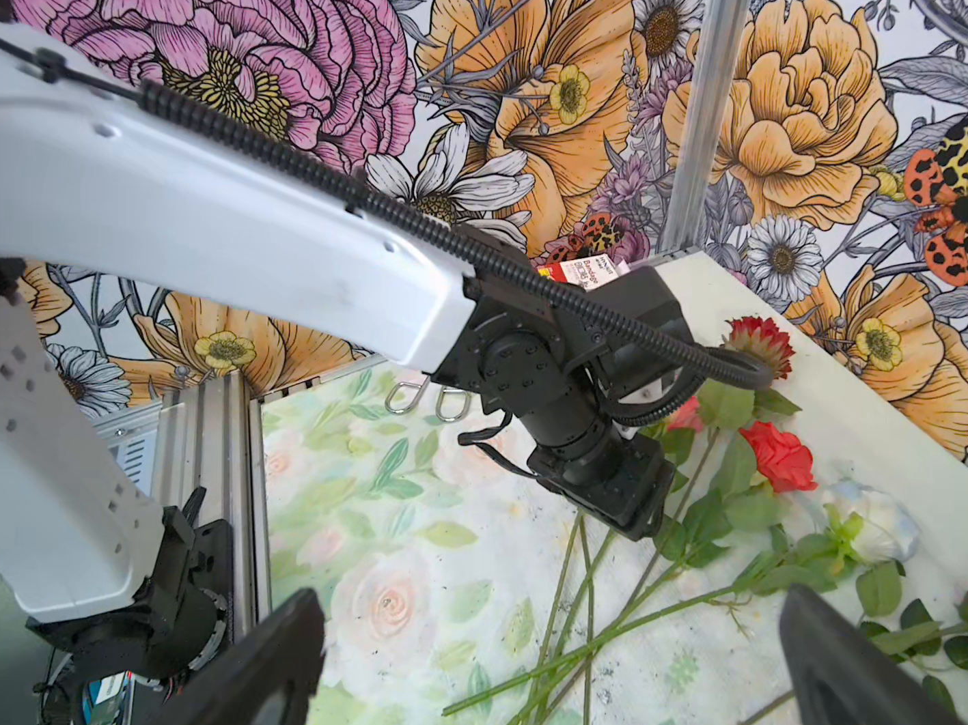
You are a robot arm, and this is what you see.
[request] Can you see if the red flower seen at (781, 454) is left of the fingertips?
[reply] No
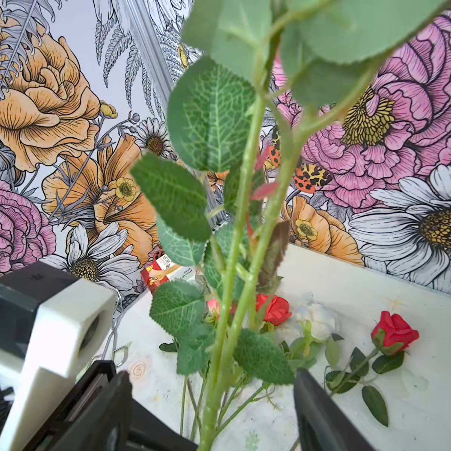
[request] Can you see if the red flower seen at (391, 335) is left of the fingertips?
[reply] No
